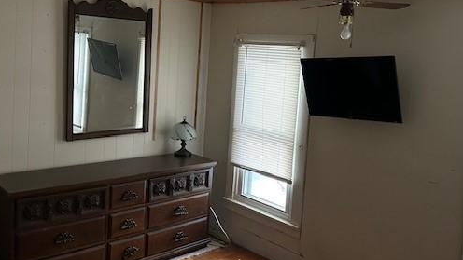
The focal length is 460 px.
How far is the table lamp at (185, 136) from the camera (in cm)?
406.2
